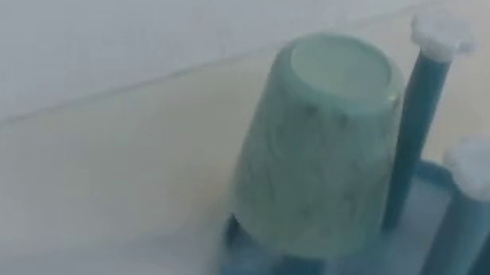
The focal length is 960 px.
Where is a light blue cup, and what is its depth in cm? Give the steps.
Location: (317, 150)
Opposite edges: (298, 257), (338, 35)
Apparent size = √((338 - 298)² + (257 - 35)²) = 226 px
Real size ≈ 10.7 cm
Distance = focal length · real size / apparent size = 960 · 10.7 / 226 = 45.5 cm
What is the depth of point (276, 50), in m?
0.687
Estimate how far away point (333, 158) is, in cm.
42.7
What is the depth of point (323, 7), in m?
0.690
